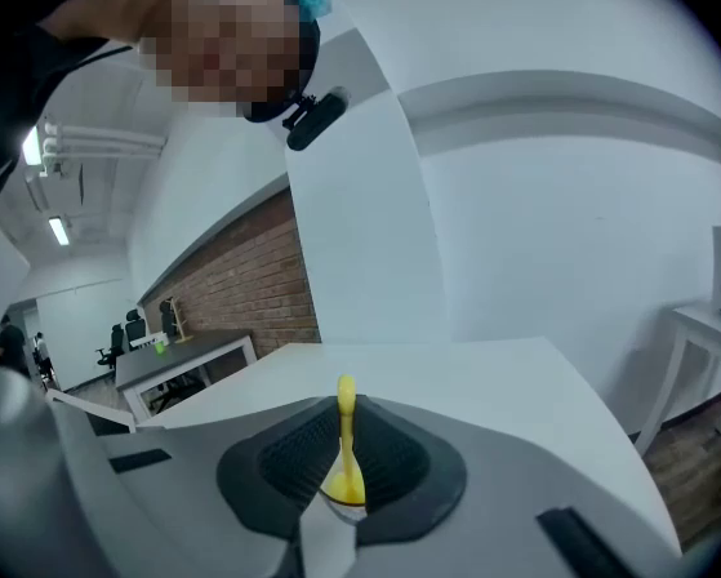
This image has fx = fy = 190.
[request] Who is nearer to the camera, the spot at pixel <285, 216> or the spot at pixel <383, 214>?
[reply] the spot at pixel <383, 214>
[request] How far does the spot at pixel <403, 176> lie from the point of view of this shot in cm? No need to be exact. Write numbers in words.
[reply] forty-five centimetres
[request] Length of the straight line joining the spot at pixel <207, 209> and the spot at pixel <218, 373> in cm? No need to be exact. Write numbers in words.
[reply] one hundred thirty-four centimetres
